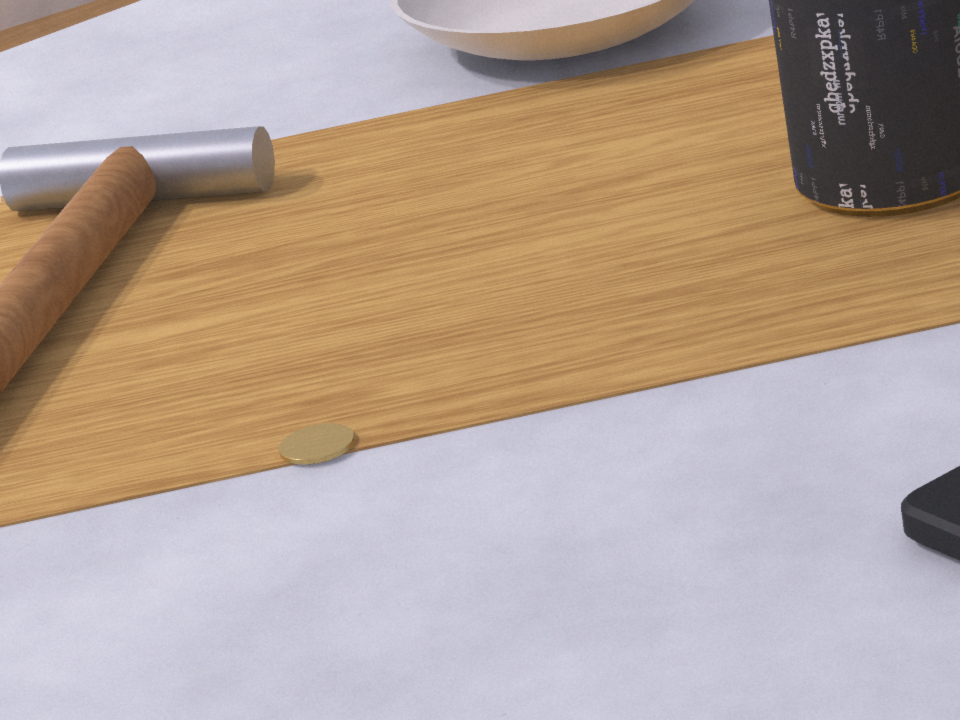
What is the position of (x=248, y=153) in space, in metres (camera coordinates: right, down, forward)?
(-0.092, -0.082, 1.234)

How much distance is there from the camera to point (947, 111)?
1.10 m

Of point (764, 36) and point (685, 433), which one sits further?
point (764, 36)

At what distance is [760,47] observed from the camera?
4.271ft

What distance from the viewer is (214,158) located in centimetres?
123.8

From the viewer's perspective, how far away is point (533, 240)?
3.790 ft

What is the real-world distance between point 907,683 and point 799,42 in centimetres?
33.3

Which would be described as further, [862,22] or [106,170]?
[106,170]

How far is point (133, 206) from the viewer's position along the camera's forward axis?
1.22m

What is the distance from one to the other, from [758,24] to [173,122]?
0.846 ft

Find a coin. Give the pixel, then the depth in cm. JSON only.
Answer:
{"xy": [316, 444], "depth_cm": 102.4}

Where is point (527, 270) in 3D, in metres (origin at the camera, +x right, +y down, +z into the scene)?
(0.017, -0.033, 1.130)

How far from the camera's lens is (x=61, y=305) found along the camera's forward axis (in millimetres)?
1151

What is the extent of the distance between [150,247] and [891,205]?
29.7cm

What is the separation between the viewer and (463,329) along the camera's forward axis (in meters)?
1.09

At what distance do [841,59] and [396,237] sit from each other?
0.19 metres

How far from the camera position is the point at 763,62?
1285 mm

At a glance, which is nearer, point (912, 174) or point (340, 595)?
point (340, 595)
